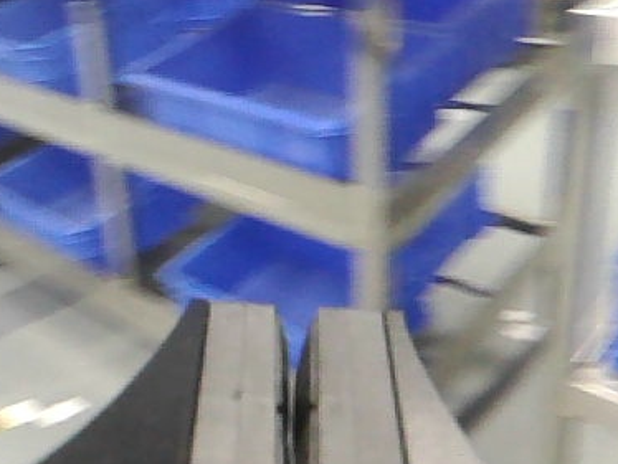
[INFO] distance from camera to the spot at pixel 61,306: 1.99 metres
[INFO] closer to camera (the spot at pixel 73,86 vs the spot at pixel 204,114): the spot at pixel 204,114
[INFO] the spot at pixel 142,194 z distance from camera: 1.73 metres
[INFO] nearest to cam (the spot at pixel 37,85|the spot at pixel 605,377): the spot at pixel 605,377
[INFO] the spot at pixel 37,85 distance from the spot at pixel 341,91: 0.67 metres
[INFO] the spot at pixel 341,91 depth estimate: 1.55 metres
